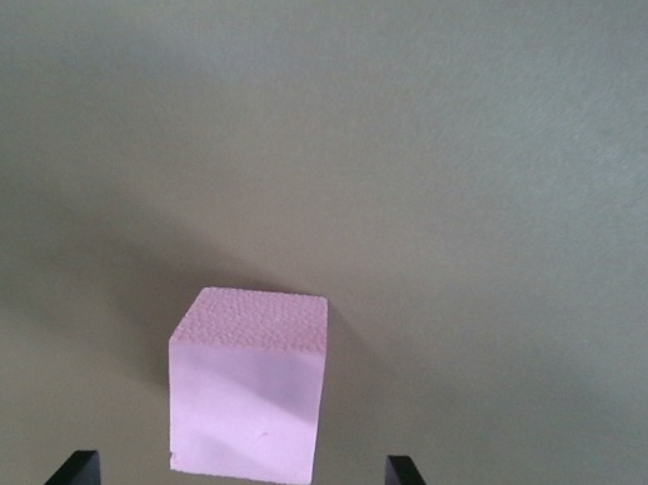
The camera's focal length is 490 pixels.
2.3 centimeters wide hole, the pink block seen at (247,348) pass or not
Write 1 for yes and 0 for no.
0
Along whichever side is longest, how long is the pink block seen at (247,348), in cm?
It's 8.1 centimeters long.
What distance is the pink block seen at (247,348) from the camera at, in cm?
17.6 centimeters from the camera.
